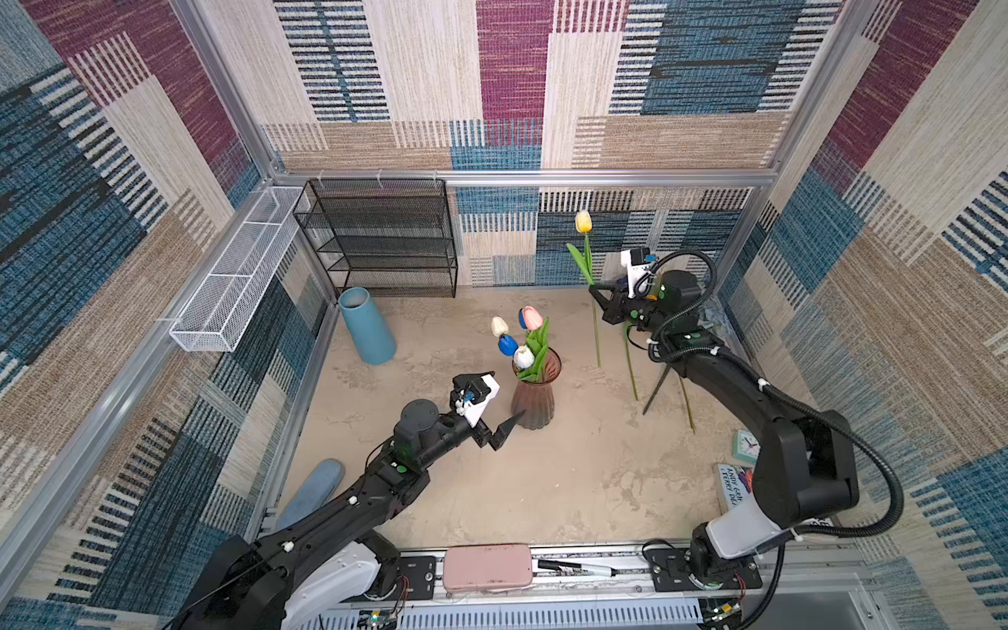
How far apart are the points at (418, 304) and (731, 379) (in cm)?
88.1
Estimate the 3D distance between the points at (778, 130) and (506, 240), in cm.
70.3
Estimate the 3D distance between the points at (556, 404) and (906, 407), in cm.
63.5
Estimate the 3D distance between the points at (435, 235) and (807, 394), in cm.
100.4
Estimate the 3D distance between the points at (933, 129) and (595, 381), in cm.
74.8
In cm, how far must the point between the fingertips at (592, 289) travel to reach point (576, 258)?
8.0
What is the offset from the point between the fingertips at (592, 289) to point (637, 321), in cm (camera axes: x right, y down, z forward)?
6.5, 7.2, -9.9
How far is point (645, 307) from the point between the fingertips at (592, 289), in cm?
14.2
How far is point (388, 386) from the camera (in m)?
1.022
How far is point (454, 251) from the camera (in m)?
1.121
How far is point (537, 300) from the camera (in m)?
1.219
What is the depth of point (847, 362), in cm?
79.3
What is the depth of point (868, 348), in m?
0.744
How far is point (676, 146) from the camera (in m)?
0.946
